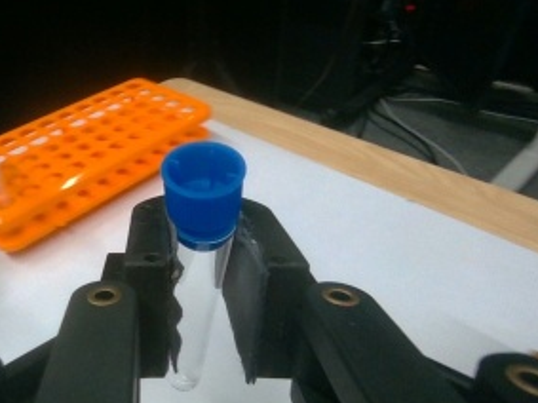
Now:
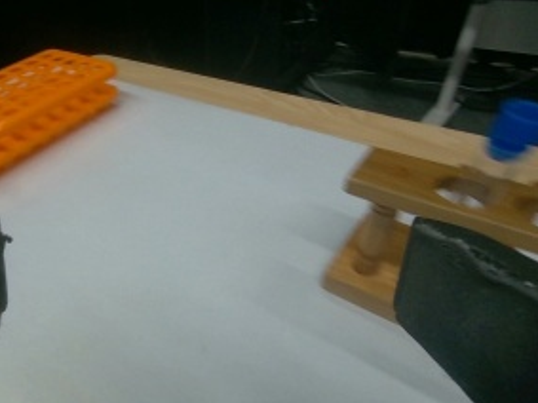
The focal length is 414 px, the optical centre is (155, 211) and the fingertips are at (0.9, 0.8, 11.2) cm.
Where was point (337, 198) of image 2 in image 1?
[474, 312]
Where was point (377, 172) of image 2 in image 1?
out of view
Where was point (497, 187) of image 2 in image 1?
out of view
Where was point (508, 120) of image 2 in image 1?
out of view
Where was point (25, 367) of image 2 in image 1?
out of view
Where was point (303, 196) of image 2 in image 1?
[432, 302]
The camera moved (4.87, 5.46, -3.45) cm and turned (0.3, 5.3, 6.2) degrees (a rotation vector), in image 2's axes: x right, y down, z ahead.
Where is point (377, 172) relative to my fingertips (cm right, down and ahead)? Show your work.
Match in image 1: out of view, so can't triangulate
Estimated depth ≈ 19.9 cm
Right of the camera = (x − centre x) × depth ÷ focal length = (377 − 155) × 19.9 ÷ 414 = 10.7 cm
Down from the camera = (y − centre y) × depth ÷ focal length = (172 − 211) × 19.9 ÷ 414 = -1.9 cm
From the fingertips = (right, down, depth) − fingertips = (10.7, -1.9, 19.9) − (0.9, 0.8, 11.2) = (9.8, -2.7, 8.7) cm
Between the fingers? no
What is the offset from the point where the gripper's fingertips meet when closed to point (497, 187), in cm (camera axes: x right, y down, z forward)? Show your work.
Match in image 1: out of view, so can't triangulate
Estimated depth ≈ 17.1 cm
Right of the camera ≈ 14.3 cm
Down from the camera ≈ -1.0 cm
From the fingertips = (right, down, depth) − fingertips = (14.3, -1.0, 17.1) − (0.9, 0.8, 11.2) = (13.4, -1.8, 5.9) cm
Between the fingers? no
